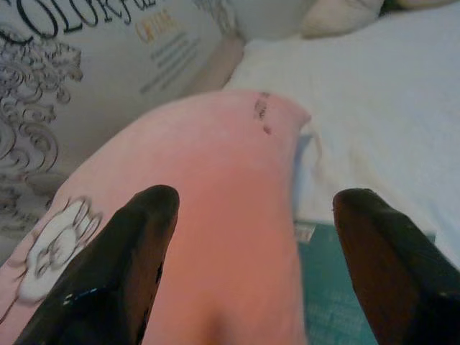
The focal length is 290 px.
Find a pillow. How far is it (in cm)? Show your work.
Location: (329, 17)
Edge pixels: (303, 19), (375, 19)
Apparent size = 375 - 303 = 72 px
True size ~ 22.0 cm
Distance = focal length * true size / apparent size = 290 * 22.0 / 72 = 88.6 cm
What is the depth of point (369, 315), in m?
0.078
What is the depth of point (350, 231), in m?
0.091
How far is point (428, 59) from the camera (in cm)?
59.0
